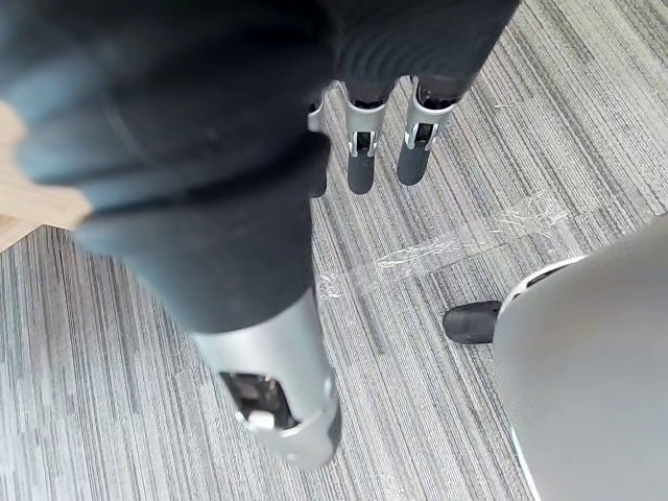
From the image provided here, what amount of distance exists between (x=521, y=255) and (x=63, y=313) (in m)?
1.243

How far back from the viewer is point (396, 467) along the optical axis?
0.564 m

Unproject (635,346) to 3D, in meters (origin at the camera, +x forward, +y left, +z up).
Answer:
(0.119, -0.119, -0.032)

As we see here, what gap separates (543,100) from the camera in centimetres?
57.3

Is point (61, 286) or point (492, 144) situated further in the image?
point (61, 286)

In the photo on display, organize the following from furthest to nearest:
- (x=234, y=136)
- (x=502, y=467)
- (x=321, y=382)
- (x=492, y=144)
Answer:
(x=492, y=144), (x=502, y=467), (x=321, y=382), (x=234, y=136)

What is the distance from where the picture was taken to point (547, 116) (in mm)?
567

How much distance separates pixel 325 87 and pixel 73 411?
46.51 inches

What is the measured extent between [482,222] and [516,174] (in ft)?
0.339

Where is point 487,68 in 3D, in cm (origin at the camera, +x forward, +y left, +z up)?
(61.7, -32.2, 37.8)

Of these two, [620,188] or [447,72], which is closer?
[447,72]

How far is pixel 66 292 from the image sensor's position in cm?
100.1

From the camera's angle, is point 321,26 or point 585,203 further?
point 585,203

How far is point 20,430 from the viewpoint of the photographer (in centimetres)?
98.3

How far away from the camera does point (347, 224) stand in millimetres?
665

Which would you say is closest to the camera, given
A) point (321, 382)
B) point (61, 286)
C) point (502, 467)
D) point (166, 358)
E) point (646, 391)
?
point (321, 382)

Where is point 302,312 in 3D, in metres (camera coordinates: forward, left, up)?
(0.063, 0.004, -0.010)

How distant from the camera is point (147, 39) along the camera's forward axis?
0.120ft

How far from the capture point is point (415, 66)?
7.9 cm

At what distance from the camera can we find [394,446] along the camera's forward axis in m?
0.571

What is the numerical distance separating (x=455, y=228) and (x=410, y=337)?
0.220 m

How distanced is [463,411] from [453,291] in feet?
0.672

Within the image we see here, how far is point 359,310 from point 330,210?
0.733 feet
